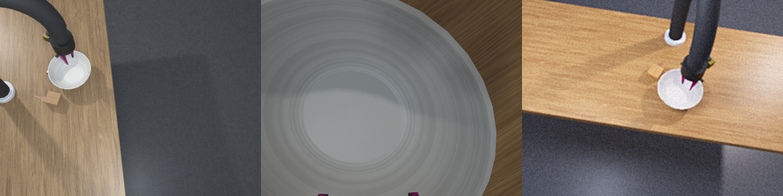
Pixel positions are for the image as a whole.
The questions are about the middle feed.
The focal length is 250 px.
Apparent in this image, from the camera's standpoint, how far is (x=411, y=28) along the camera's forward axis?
0.423 ft

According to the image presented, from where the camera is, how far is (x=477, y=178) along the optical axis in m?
0.146

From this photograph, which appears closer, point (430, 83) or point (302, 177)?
point (430, 83)

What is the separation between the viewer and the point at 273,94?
0.171 m

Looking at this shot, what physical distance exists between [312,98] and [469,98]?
0.109 m

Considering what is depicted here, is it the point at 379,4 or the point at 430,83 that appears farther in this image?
the point at 430,83

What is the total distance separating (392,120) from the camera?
18.5 centimetres

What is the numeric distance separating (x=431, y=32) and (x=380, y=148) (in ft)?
0.342

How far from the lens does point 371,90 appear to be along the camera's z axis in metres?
0.178

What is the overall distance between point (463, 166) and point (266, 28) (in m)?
0.140

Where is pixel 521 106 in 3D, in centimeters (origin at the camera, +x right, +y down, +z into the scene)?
(9.6, 0.6, 18.4)

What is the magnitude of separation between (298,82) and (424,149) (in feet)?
0.336

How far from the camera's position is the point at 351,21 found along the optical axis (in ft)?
0.458

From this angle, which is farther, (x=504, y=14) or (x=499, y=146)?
(x=499, y=146)

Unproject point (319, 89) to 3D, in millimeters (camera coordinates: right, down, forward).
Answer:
(-52, -6, 179)

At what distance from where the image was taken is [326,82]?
0.177 m

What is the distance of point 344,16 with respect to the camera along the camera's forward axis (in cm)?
13.6

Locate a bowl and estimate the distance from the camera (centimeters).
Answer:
(365, 102), 18.1 centimeters
